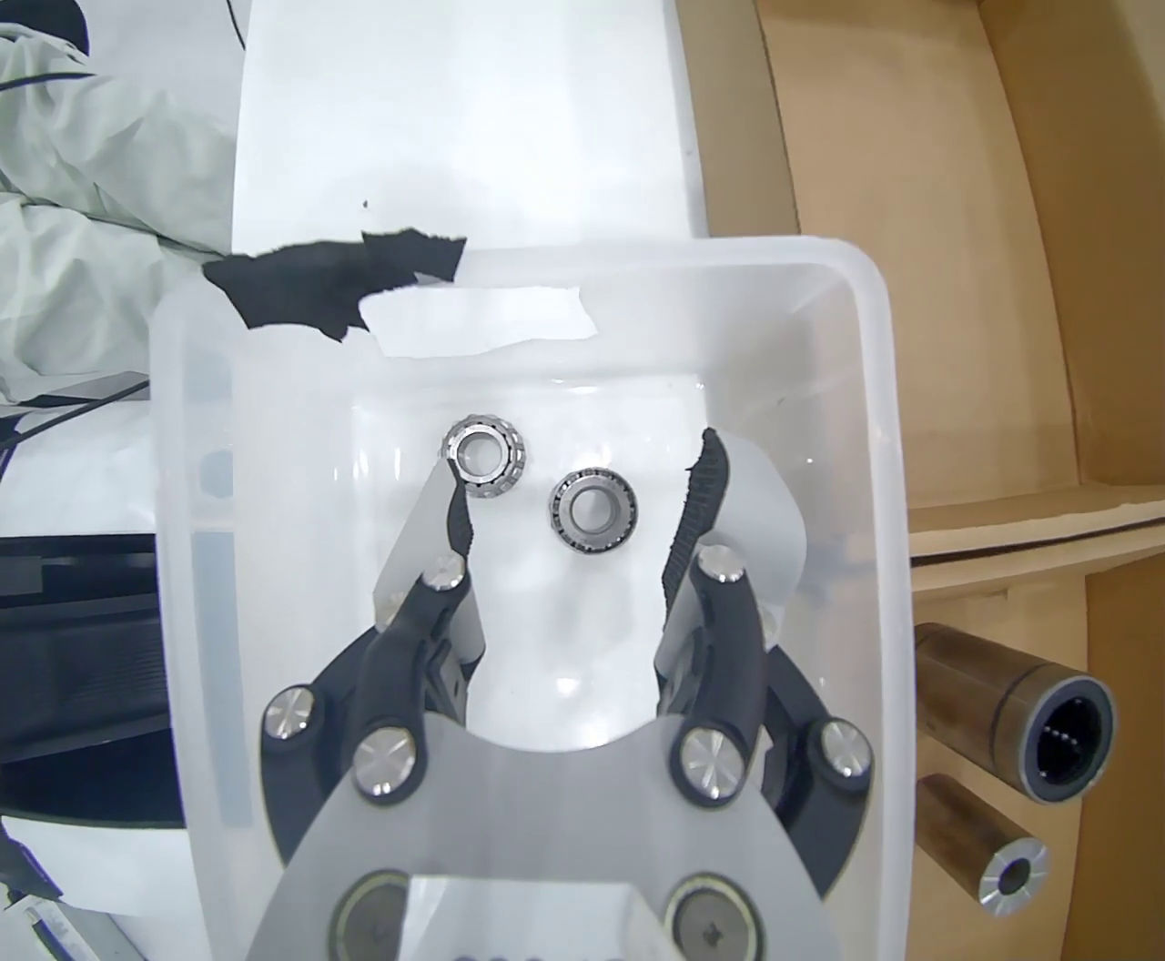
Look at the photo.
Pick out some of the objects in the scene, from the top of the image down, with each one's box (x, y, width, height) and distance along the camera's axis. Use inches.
- clear plastic bin: [151, 238, 764, 723]; 6.8 in
- metal roller bearing: [441, 414, 85, 84]; 7.8 in
- metal roller bearing: [550, 468, 87, 85]; 7.8 in
- metal cylinder: [916, 774, 132, 143]; 6.1 in

